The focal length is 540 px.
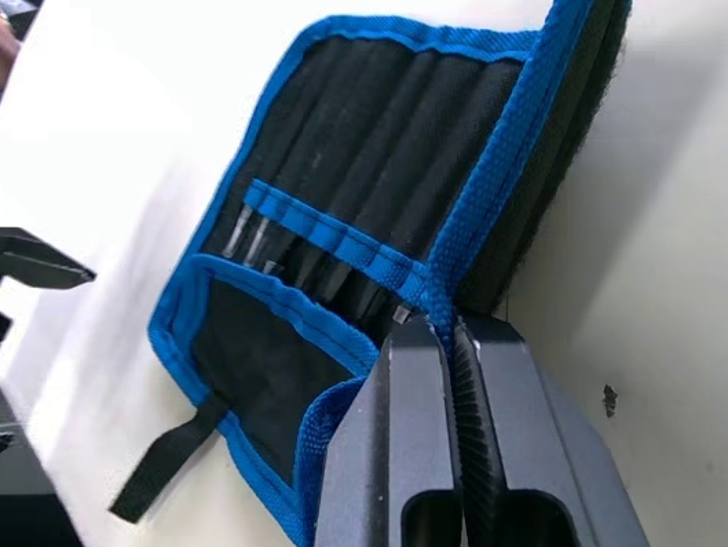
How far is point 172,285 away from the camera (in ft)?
0.787

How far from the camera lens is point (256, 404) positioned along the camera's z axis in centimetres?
18.4

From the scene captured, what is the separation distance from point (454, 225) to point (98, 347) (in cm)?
29.2

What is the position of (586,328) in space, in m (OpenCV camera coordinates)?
(0.053, 0.013, 0.125)

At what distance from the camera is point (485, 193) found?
100mm

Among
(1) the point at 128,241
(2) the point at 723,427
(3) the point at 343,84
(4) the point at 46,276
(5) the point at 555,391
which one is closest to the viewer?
(5) the point at 555,391

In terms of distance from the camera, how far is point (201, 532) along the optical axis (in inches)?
8.58

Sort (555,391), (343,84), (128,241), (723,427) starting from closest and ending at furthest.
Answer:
(555,391) → (723,427) → (343,84) → (128,241)

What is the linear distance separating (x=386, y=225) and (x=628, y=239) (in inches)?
2.49

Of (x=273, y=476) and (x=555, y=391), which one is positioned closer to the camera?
(x=555, y=391)

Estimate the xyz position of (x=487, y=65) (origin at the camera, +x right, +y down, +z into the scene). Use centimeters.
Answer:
(3.3, -5.6, 14.5)

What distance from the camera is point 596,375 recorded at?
121mm

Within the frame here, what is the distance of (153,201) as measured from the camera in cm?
33.4

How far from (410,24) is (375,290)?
0.305 feet

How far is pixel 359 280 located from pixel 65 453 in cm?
25.4

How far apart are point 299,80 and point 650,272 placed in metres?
0.149

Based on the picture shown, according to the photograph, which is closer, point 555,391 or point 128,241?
point 555,391

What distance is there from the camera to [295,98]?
210mm

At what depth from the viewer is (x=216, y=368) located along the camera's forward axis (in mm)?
206

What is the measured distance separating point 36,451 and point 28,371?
2.69 inches

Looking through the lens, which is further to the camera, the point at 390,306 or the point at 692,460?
the point at 390,306

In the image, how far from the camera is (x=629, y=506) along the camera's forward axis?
57 mm

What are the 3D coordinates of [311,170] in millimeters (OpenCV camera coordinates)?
(-18, -35, 187)
